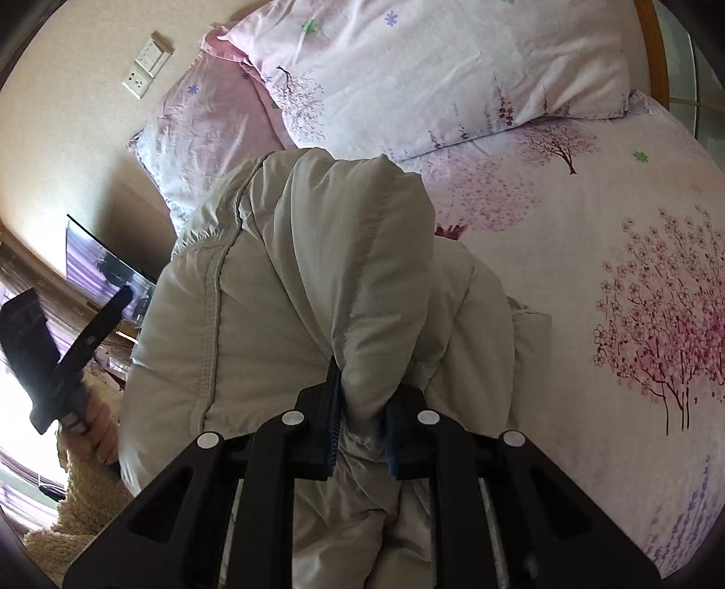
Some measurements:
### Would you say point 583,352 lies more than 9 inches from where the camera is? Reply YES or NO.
NO

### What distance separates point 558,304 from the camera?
17.2 centimetres from the camera.

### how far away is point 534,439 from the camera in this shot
Approximately 13.8 centimetres.

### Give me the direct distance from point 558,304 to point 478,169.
I'd say 19.1 centimetres.

